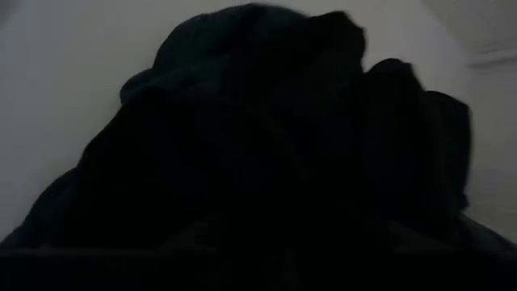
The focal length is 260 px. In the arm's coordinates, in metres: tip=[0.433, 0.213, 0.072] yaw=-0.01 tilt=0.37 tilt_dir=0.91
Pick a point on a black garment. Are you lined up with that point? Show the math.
Black garment: pixel (270, 170)
Spot straight below the gripper: (284, 193)
Error right in the picture ≈ -0.010 m
Error up in the picture ≈ 0.012 m
Picture right, in the arm's axes = (cos(yaw), sin(yaw)) = (cos(-0.01), sin(-0.01)) = (1.000, -0.010)
Picture up, in the arm's axes = (-sin(yaw), cos(yaw)) = (0.010, 1.000)
Move = error right × picture right + error up × picture up = -0.010 × (1.000, -0.010) + 0.012 × (0.010, 1.000) = (-0.010, 0.012) m
Goal = tip + move = (0.433, 0.213) + (-0.010, 0.012) = (0.423, 0.225) m
Distance to move = √((-0.010)² + 0.012²) = 0.016 m
Lined up (within 0.02 m)? 0.016 < 0.02, so yes
